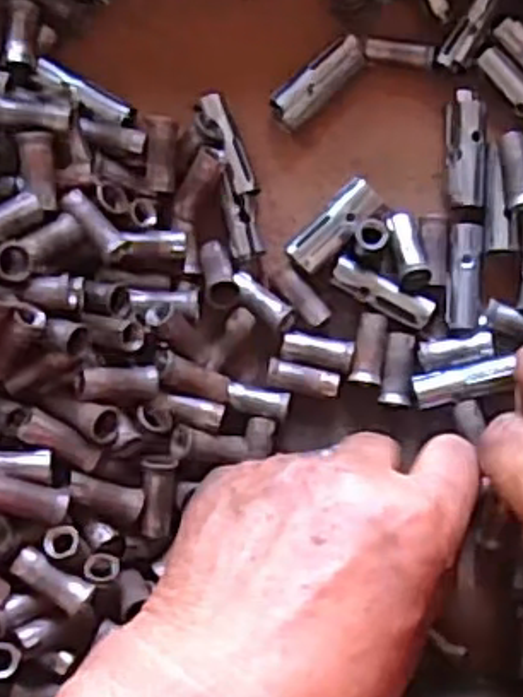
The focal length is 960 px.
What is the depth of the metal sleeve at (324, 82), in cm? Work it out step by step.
Endpoints: (275, 119), (364, 43)
Real size ≈ 4.1 cm
Apparent size = √((364 − 275)² + (119 − 43)²) = 117 px
Distance = focal length × real size / apparent size = 960 × 4.1 / 117 = 33.6 cm
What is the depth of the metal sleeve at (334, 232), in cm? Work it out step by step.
Endpoints: (372, 189), (295, 268)
Real size ≈ 3.8 cm
Apparent size = √((372 − 295)² + (268 − 189)²) = 110 px
Distance = focal length × real size / apparent size = 960 × 3.8 / 110 = 33.2 cm
